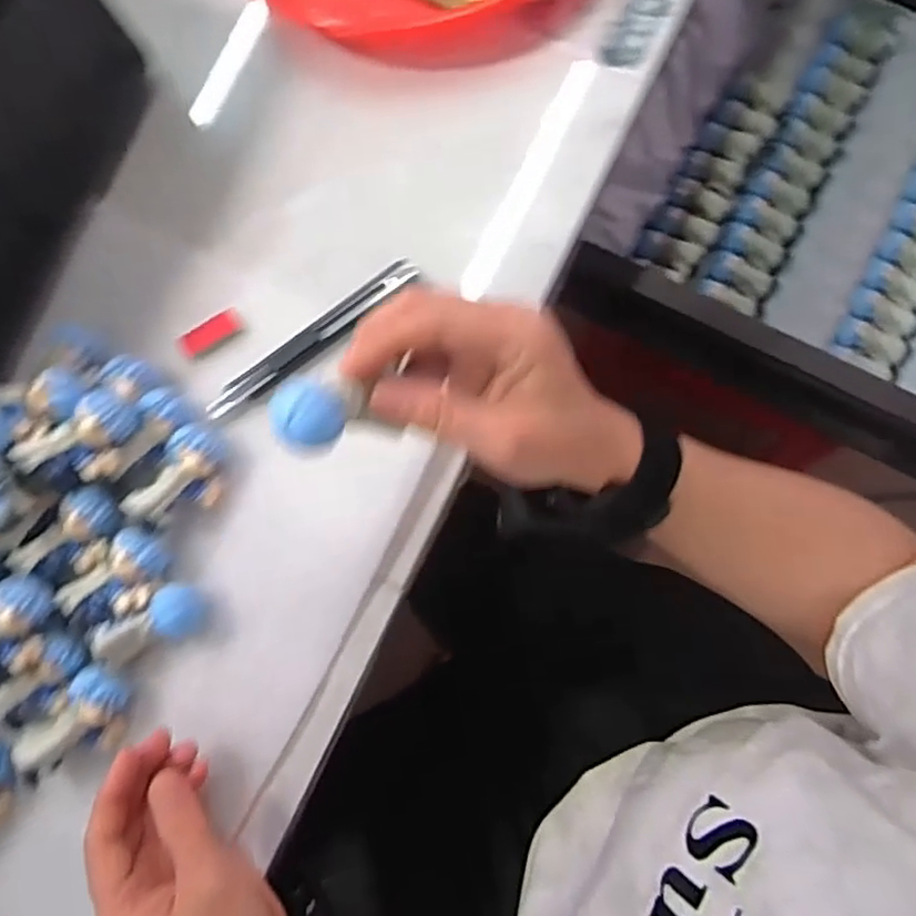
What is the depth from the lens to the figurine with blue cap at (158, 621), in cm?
36.9
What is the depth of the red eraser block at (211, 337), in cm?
39.5
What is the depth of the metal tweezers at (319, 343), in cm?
38.9
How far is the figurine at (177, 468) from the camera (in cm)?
37.1
